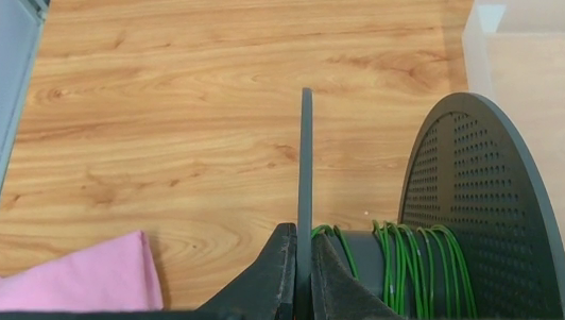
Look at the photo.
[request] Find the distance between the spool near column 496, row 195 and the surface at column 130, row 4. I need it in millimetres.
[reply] The distance from the spool near column 496, row 195 to the surface at column 130, row 4 is 535 mm.
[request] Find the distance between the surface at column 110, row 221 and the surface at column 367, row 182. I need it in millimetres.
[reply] The distance from the surface at column 110, row 221 to the surface at column 367, row 182 is 248 mm.
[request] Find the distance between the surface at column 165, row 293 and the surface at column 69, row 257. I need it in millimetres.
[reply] The distance from the surface at column 165, row 293 to the surface at column 69, row 257 is 85 mm.
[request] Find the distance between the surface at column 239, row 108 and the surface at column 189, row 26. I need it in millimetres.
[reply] The distance from the surface at column 239, row 108 to the surface at column 189, row 26 is 134 mm.
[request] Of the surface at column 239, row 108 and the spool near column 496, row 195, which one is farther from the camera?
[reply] Of the spool near column 496, row 195 and the surface at column 239, row 108, the camera is farther from the surface at column 239, row 108.
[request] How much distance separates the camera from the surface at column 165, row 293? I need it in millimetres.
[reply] The surface at column 165, row 293 appears at a camera distance of 406 mm.
